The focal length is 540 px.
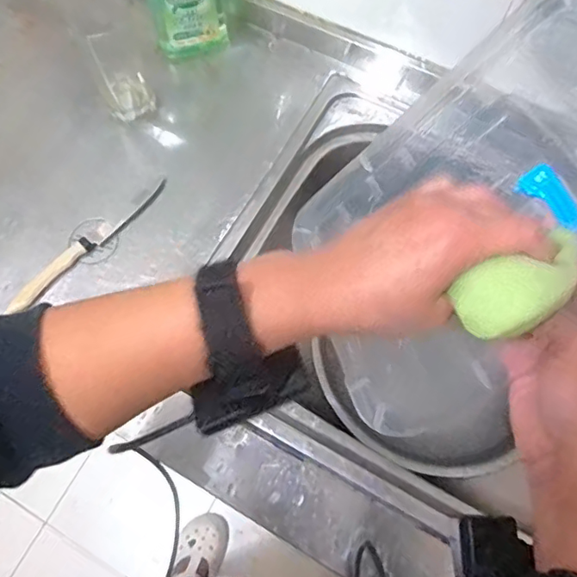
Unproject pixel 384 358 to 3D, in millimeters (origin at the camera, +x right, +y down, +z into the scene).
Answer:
(67, 48, 381)

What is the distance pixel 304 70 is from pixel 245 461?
0.506 m

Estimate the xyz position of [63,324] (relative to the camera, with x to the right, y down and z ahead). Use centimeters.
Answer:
(-11.0, 1.7, 26.4)

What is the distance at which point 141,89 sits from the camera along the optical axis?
2.102 feet

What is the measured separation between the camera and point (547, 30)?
315 mm

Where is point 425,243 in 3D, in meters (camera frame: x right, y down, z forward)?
(0.067, -0.022, 0.259)

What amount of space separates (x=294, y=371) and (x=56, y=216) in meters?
0.427

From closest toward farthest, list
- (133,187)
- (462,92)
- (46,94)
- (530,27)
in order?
(530,27)
(462,92)
(133,187)
(46,94)

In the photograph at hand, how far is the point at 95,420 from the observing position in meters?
0.266

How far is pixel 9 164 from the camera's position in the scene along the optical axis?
651 mm

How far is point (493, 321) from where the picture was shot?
260 mm

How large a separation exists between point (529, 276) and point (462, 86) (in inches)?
6.35

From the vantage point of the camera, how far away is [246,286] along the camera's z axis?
0.889ft

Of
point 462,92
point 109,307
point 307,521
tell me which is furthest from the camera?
point 307,521

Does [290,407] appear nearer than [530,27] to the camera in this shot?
No

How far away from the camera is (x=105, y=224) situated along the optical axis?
60.4cm

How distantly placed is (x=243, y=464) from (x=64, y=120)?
482 millimetres

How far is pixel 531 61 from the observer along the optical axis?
12.71 inches

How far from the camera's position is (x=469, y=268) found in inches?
10.35

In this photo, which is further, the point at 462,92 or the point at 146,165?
the point at 146,165

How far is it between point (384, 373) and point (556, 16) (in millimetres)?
252

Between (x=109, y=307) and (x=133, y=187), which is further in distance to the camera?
(x=133, y=187)

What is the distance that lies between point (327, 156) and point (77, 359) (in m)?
0.460
